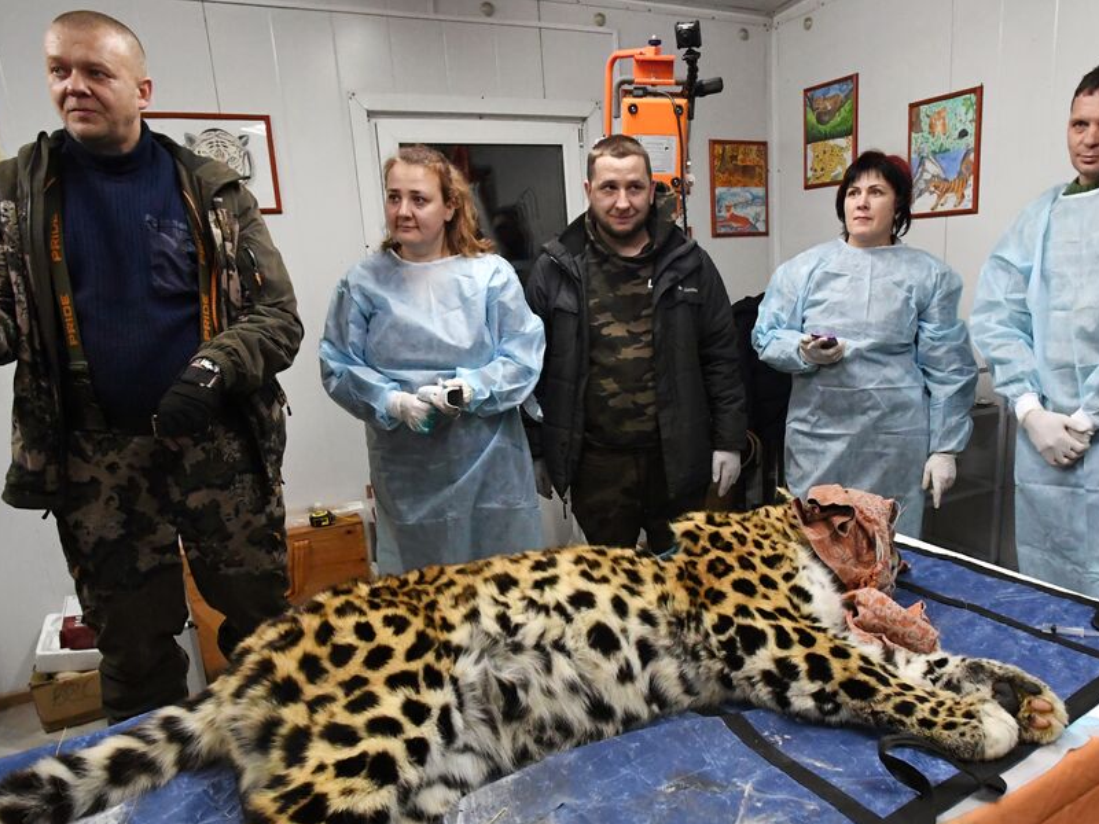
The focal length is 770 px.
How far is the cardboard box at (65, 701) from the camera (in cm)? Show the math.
Opposite edges: (32, 701), (102, 701)
Actual span ≈ 28.2 cm
Span in pixels = 102 - 32 = 70 px
Depth = focal length · actual span / span in pixels = 770 · 28.2 / 70 = 310.2 cm
